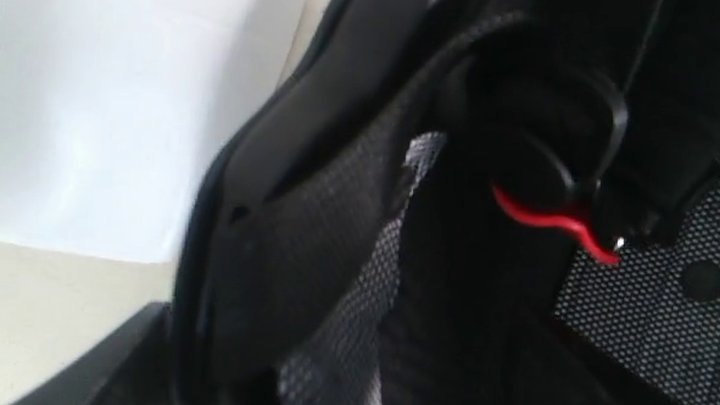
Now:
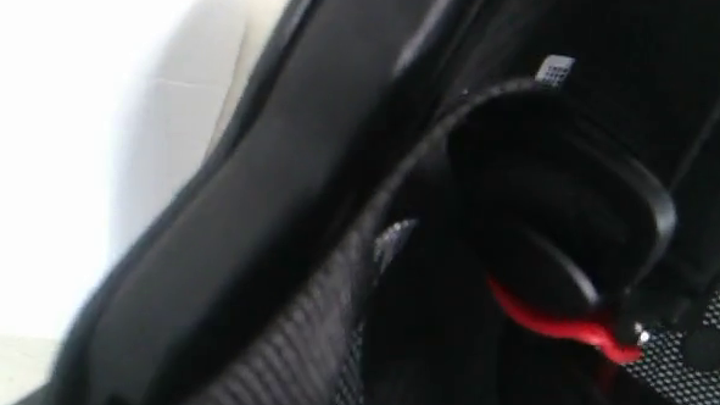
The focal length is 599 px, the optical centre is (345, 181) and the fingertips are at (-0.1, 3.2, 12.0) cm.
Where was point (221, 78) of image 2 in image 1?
[287, 40]
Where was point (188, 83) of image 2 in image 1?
[260, 42]
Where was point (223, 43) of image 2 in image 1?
[290, 8]
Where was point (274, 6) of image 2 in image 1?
out of view
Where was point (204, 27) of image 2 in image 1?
out of view
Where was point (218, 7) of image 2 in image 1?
out of view
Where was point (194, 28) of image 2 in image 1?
out of view
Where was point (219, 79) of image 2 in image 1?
[286, 41]
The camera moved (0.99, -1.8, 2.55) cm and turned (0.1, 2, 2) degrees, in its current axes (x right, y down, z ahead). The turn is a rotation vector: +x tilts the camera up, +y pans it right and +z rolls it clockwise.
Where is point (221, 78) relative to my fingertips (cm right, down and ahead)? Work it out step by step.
Same point in image 1: (287, 40)
Lens distortion: small
Without the rotation = (287, 40) rotated by (-0.1, -2, -2) degrees = (261, 43)
Disparity in x = 261 - 221 = 40 px
Pixels from centre = 261 - 345 = -84 px
Depth = (focal length * move right - pixels from centre * move ahead) / disparity = (599 * 0.99 - (-84) * 2.55) / 40 = (593.01 - (-214.2)) / 40 = 807.21 / 40 = 20.2 cm
Right of the camera = (x - centre x) * depth / focal length = (221 - 345) * 20.2 / 599 = -4.2 cm
Down from the camera = (y - centre y) * depth / focal length = (78 - 181) * 20.2 / 599 = -3.5 cm
Offset = (right, down, depth) - fingertips = (-4.2, -3.5, 20.2) - (-0.1, 3.2, 12.0) = (-4.1, -6.7, 8.2) cm
Would the fingertips close on that exact spot? no
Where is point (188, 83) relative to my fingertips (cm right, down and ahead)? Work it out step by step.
Same point in image 1: (260, 42)
Lens distortion: small
Without the rotation = (260, 42) rotated by (-0.1, -2, -2) degrees = (234, 46)
Disparity in x = 234 - 188 = 46 px
Pixels from centre = 234 - 345 = -111 px
Depth = (focal length * move right - pixels from centre * move ahead) / disparity = (599 * 0.99 - (-111) * 2.55) / 46 = (593.01 - (-283.05)) / 46 = 876.06 / 46 = 19.0 cm
Right of the camera = (x - centre x) * depth / focal length = (188 - 345) * 19.0 / 599 = -5.0 cm
Down from the camera = (y - centre y) * depth / focal length = (83 - 181) * 19.0 / 599 = -3.1 cm
Offset = (right, down, depth) - fingertips = (-5.0, -3.1, 19.0) - (-0.1, 3.2, 12.0) = (-4.9, -6.3, 7.0) cm
Would the fingertips close on that exact spot? no
